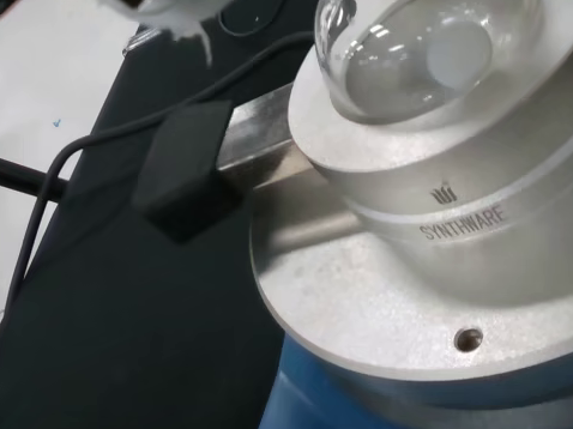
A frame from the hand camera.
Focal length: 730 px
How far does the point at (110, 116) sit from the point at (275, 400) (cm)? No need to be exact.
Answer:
Best guess: 40 cm.
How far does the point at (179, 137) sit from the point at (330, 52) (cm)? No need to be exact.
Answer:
Best guess: 7 cm.
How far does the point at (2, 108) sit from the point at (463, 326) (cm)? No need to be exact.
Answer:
Best guess: 366 cm.
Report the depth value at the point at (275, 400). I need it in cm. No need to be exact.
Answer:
21 cm, roughly.
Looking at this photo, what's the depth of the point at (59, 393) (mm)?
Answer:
Approximately 388 mm.
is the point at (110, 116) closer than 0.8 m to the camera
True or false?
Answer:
true
